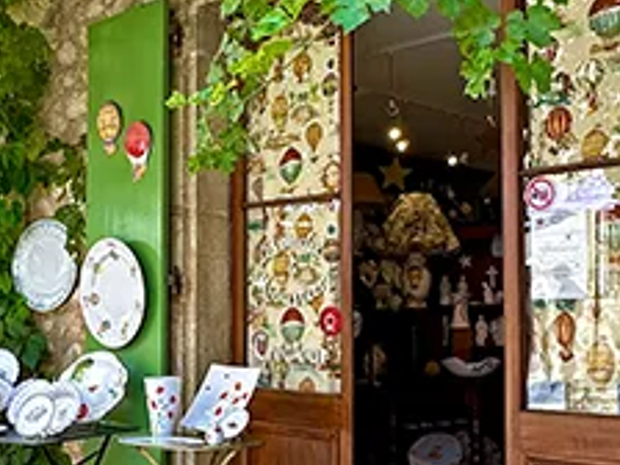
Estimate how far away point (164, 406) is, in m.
3.912
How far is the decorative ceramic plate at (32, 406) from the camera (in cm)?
402.3
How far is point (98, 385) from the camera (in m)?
4.301
